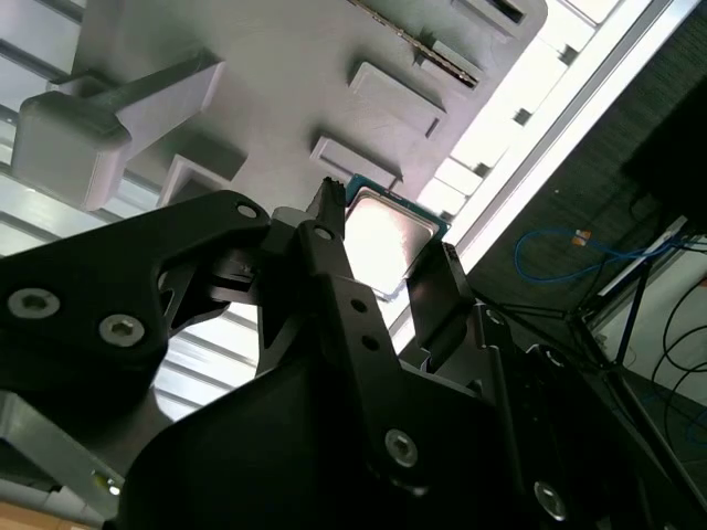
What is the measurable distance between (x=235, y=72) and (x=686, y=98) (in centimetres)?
122.7

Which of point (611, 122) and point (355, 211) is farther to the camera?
point (611, 122)

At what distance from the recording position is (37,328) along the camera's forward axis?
0.199ft

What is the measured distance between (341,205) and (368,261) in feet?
0.087

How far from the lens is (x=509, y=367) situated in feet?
0.322

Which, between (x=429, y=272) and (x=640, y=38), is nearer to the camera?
(x=429, y=272)

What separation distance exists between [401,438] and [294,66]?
23.3 centimetres

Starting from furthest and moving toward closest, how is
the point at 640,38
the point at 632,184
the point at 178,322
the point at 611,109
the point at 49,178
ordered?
the point at 632,184 → the point at 611,109 → the point at 640,38 → the point at 49,178 → the point at 178,322

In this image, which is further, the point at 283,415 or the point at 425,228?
the point at 425,228

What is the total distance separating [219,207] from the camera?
10.7 cm

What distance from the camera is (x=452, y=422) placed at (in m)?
0.081

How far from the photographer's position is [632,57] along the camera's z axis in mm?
248

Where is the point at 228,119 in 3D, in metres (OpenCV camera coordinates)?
(-0.076, -0.087, 0.266)

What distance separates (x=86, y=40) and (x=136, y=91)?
118 millimetres

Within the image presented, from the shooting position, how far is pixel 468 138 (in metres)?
0.275

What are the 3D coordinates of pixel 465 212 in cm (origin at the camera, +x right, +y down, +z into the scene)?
(7.8, -3.4, 30.3)

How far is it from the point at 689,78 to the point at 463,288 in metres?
1.262

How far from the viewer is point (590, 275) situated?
1.336 metres

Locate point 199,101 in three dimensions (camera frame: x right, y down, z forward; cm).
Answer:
(-8.7, -9.1, 24.8)

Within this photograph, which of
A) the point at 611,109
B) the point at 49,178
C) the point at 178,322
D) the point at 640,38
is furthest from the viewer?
the point at 611,109

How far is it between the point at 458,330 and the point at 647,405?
1.681m

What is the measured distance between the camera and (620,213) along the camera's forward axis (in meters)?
1.224

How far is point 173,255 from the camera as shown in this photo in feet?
0.283
